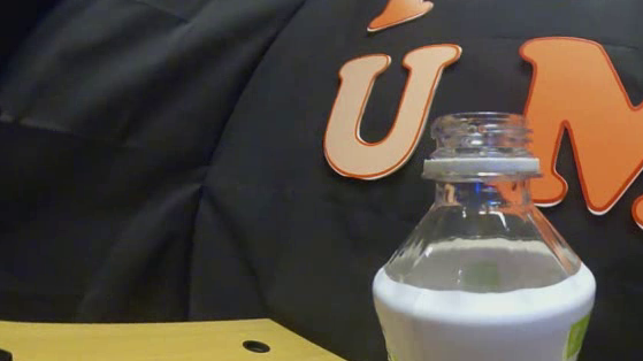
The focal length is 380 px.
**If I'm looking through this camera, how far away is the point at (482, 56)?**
Approx. 53.3 cm

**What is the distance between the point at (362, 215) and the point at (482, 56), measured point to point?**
Approx. 35.3 cm

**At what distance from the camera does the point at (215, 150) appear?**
Approx. 100.5 cm

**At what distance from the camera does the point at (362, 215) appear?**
Approx. 61.2 cm

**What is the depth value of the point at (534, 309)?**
Approx. 6.1 cm

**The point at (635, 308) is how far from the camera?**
Approx. 27.6 cm

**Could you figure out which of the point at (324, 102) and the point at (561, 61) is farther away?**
The point at (324, 102)

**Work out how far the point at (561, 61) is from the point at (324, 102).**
Approx. 45.7 cm

